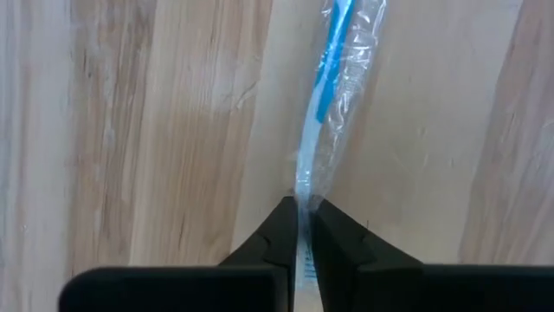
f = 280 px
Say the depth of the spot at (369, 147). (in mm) 109mm
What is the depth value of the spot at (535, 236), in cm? 11.1cm
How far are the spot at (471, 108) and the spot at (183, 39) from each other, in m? 0.112m
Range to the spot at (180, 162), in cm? 11.4cm
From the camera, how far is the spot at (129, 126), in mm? 113mm
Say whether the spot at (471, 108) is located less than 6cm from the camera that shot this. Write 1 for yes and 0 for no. 0
